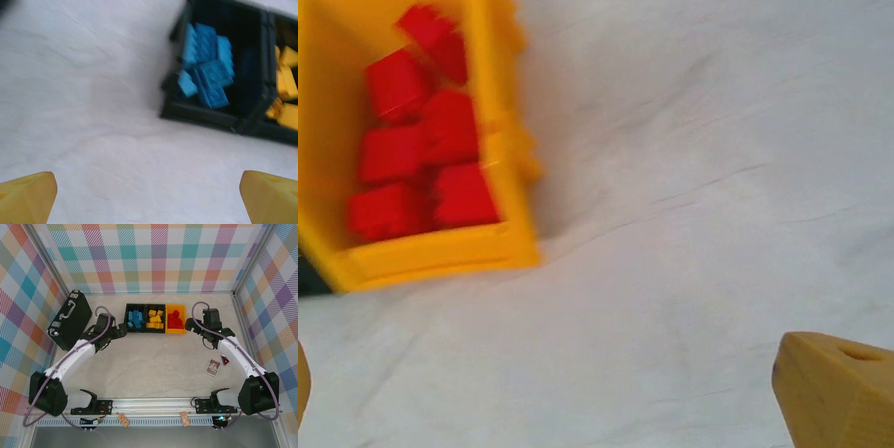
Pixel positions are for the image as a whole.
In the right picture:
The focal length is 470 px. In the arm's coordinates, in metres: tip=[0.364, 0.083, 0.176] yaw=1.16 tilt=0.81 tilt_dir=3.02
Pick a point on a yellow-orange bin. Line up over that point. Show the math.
Yellow-orange bin: at (443, 255)
Going straight down, the gripper lands at: (630, 344)
Error right in the picture: about -0.089 m
Error up in the picture: about 0.045 m
Picture right, in the arm's axes = (cos(yaw), sin(yaw)) = (cos(1.16), sin(1.16)) = (0.399, 0.917)
Picture up, in the arm's axes = (-sin(yaw), cos(yaw)) = (-0.917, 0.399)
Move = error right * picture right + error up * picture up = -0.089 * (0.399, 0.917) + 0.045 * (-0.917, 0.399) = (-0.077, -0.064) m
New position = tip + move = (0.364, 0.083) + (-0.077, -0.064) = (0.287, 0.019) m
Length of the move = sqrt((-0.077)^2 + (-0.064)^2) = 0.100 m
Lined up already (within 0.02 m)? 0.100 >= 0.02, so no
